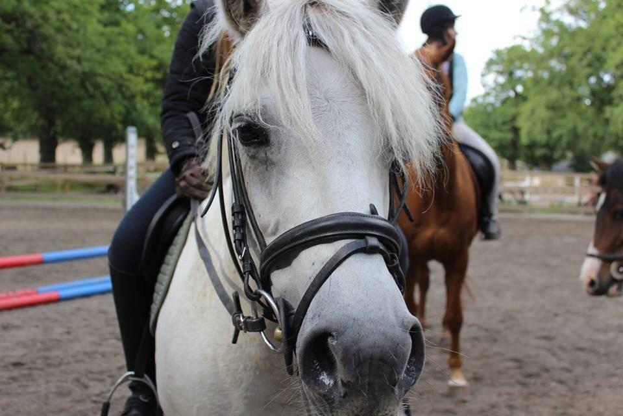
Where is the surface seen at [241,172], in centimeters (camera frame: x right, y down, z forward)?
(-20, -10, 162)

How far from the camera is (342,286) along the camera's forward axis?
1290 mm

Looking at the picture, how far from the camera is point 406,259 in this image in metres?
2.57

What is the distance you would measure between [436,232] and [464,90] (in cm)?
118

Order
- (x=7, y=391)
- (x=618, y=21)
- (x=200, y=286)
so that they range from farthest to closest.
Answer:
1. (x=618, y=21)
2. (x=7, y=391)
3. (x=200, y=286)

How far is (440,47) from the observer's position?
3.75 m

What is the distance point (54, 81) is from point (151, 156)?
44.0 feet

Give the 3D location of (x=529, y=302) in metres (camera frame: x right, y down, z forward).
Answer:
(2.78, 1.20, 7.30)

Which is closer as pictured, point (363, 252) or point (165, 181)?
point (363, 252)

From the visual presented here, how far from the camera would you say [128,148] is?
25.5 ft

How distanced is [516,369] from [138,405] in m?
3.53

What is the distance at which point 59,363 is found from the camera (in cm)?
461

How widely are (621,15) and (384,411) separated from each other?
1178 inches

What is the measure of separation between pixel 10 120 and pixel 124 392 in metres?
29.1

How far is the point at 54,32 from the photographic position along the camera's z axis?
21.7 meters

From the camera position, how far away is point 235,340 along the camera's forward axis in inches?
69.8

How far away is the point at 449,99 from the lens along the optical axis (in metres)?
4.15

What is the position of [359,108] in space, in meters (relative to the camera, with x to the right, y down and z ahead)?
(0.13, -0.26, 1.50)

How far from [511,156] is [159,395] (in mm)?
54400

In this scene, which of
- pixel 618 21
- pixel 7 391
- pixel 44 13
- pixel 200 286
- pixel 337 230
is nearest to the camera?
pixel 337 230

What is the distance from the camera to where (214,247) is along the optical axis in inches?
79.0

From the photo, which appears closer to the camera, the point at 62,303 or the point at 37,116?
the point at 62,303

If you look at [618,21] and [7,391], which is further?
[618,21]
